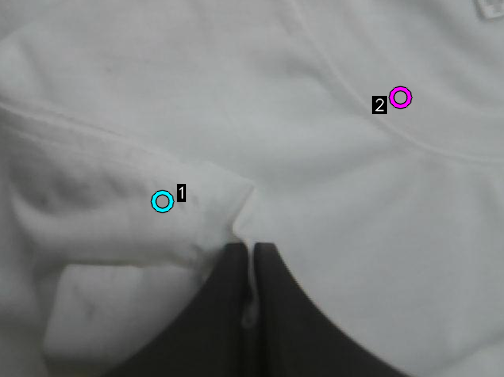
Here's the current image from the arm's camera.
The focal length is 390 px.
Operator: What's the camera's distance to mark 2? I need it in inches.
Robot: 5.9 inches
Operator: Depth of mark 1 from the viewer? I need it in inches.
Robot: 4.7 inches
